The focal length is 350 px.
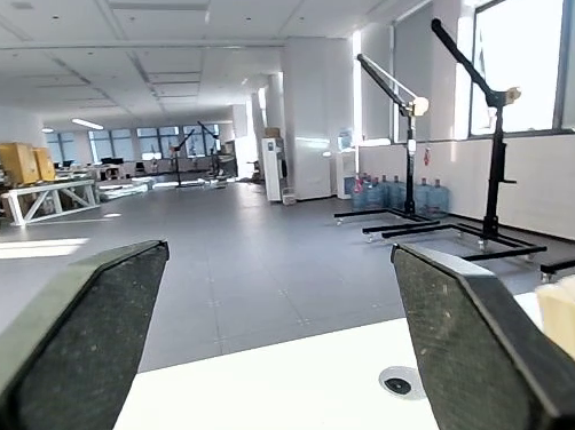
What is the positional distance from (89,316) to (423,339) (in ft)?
0.235

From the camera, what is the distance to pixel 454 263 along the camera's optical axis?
0.075 meters

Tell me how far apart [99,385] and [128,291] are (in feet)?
0.065

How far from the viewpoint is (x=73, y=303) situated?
61mm

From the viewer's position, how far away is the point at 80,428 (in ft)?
0.202

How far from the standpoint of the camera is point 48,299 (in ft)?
0.203

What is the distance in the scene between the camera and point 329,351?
442 millimetres

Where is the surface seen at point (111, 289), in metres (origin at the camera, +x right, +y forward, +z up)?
(-0.036, 0.071, -0.015)

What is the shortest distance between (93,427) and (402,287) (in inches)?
3.03

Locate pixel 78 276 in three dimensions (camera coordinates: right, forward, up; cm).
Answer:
(-4.0, 6.7, -1.2)

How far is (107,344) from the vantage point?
0.229ft

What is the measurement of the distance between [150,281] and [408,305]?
6.8 centimetres

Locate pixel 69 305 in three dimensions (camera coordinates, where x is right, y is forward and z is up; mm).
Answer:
(-38, 60, -16)

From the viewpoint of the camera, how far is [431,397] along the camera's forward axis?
3.12 inches

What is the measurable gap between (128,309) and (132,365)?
0.048 ft

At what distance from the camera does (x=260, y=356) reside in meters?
0.443

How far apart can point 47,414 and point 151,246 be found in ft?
0.152

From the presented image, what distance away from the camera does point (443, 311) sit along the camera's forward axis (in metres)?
0.072
